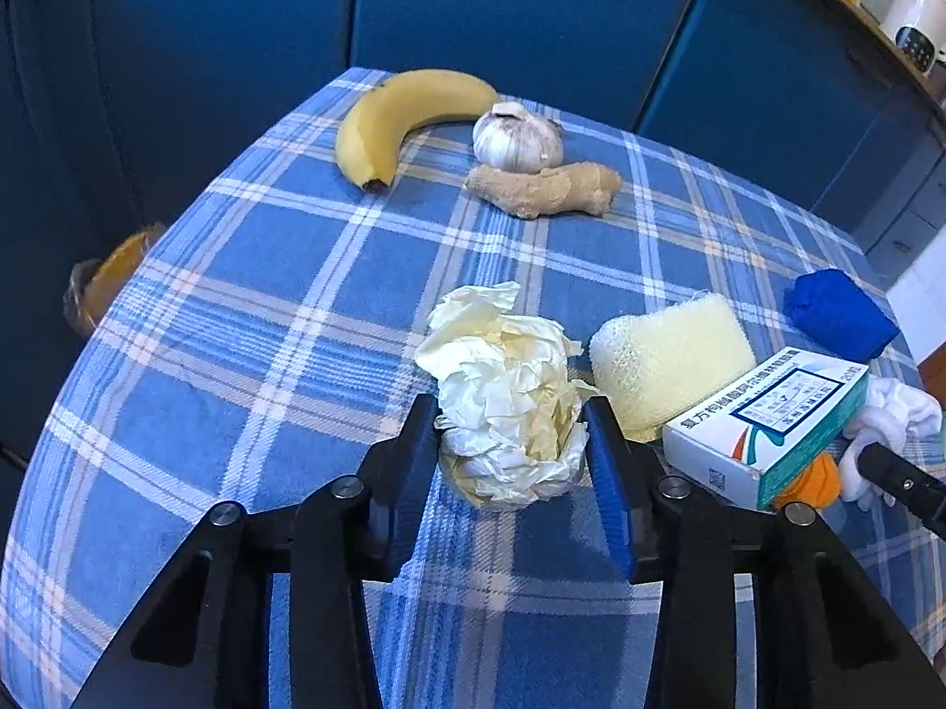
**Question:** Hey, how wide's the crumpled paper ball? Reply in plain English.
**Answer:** The estimated width of the crumpled paper ball is 1.5 inches.

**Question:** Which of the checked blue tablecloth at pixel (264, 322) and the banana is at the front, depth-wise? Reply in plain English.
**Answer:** Checking the checked blue tablecloth against the banana, the one with less depth is the checked blue tablecloth.

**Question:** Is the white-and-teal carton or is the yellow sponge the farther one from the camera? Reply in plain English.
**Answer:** Measured from the camera, the farther of the white-and-teal carton and the yellow sponge is the yellow sponge.

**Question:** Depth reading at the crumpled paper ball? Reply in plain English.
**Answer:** The crumpled paper ball appears at a camera distance of 4.2 inches.

